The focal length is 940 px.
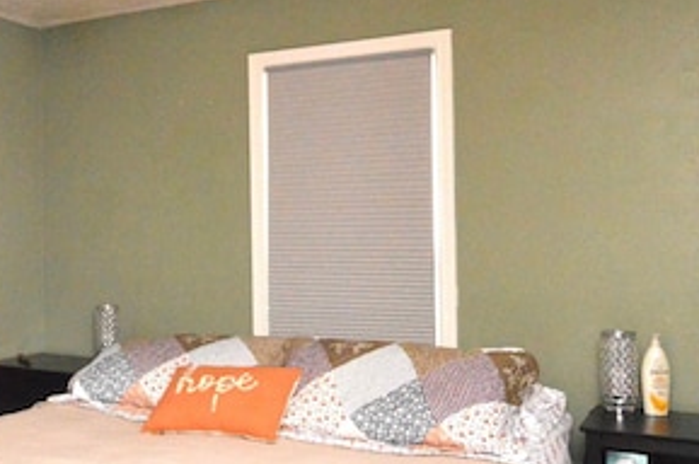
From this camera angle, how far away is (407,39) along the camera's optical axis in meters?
4.04

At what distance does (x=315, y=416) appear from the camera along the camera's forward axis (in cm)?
340

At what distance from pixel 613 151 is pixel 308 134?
4.19 ft

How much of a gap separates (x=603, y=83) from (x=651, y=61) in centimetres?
18

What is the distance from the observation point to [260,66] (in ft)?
14.2

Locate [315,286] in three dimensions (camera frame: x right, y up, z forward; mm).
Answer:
(-160, -244, 4244)

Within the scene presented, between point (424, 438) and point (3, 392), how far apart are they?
227 cm

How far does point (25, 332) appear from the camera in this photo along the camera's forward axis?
4.68 meters

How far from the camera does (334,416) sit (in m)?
3.38

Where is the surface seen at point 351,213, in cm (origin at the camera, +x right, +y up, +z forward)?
(0, 8, 417)

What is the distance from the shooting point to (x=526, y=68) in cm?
388

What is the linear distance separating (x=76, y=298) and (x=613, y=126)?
8.81 ft

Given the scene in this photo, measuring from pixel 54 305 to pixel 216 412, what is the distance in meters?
1.77

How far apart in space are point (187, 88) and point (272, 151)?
55 centimetres

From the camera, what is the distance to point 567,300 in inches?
151

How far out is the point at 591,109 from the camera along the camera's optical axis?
3.79 meters

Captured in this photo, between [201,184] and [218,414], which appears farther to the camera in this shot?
[201,184]

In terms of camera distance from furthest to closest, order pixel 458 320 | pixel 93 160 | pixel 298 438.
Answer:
pixel 93 160 > pixel 458 320 > pixel 298 438

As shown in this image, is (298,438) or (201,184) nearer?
(298,438)

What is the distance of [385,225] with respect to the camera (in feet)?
13.5

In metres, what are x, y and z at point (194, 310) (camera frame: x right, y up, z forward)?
(-0.75, -0.38, 4.47)

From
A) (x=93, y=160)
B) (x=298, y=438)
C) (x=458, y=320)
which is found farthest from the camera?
(x=93, y=160)
